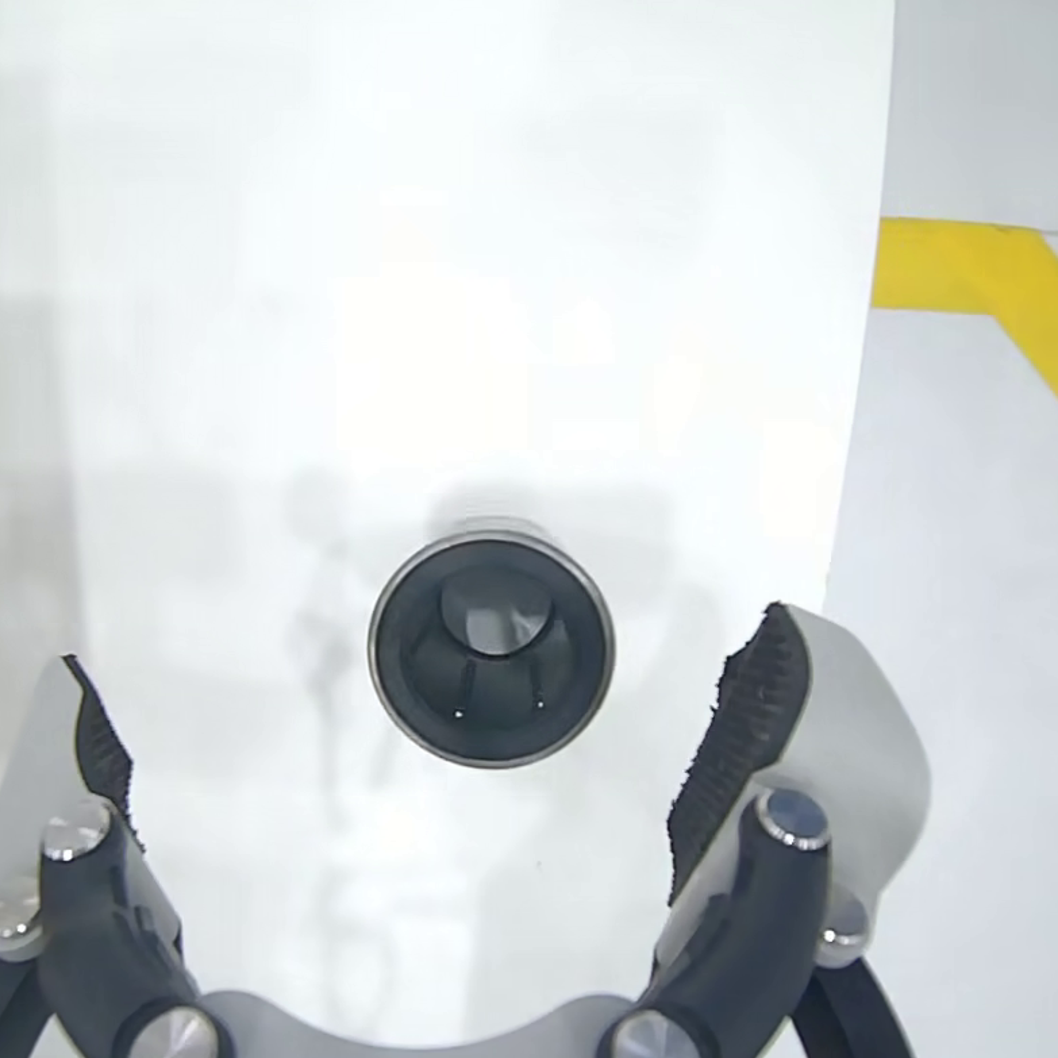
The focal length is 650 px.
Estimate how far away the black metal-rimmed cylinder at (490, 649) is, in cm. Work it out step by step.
Actual span: about 4.9 cm
Edges: (406, 565), (576, 735)
Span in pixels = sqrt((576 - 406)^2 + (735 - 565)^2) = 240 px
Distance from the camera = focal length * actual span / span in pixels = 650 * 4.9 / 240 = 13.3 cm
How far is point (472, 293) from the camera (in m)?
0.180
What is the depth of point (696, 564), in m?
0.187
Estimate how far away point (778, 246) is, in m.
0.166
